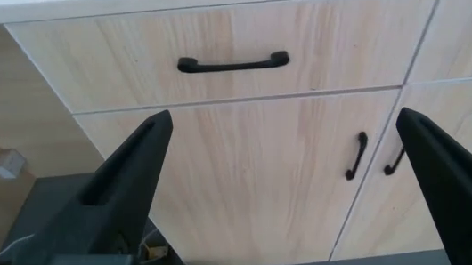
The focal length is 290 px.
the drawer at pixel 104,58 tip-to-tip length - 440 millimetres
